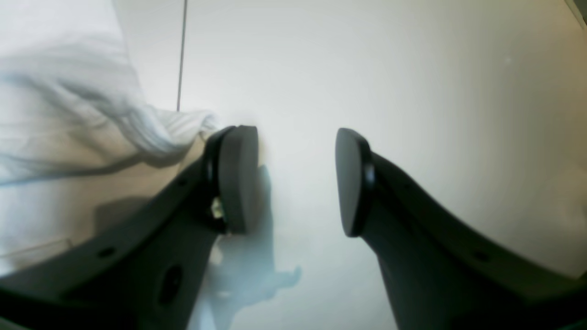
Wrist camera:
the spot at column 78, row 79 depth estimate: 13.2 centimeters.
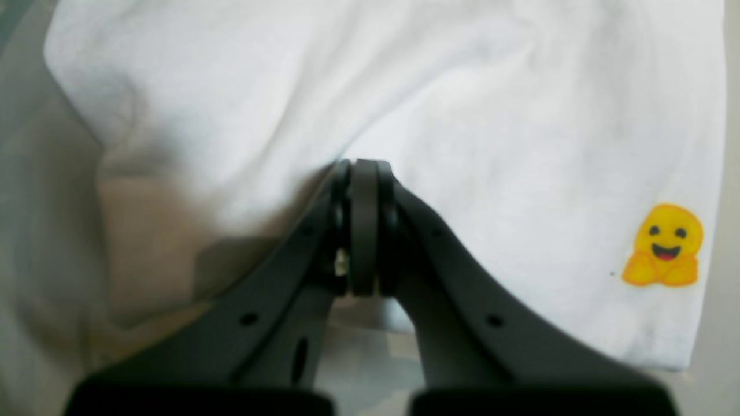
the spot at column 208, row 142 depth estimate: 11.7 centimeters.
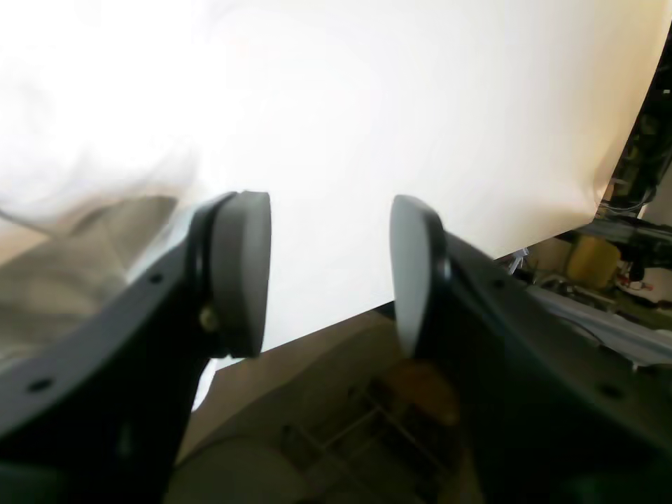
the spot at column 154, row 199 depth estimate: 15.8 centimeters.
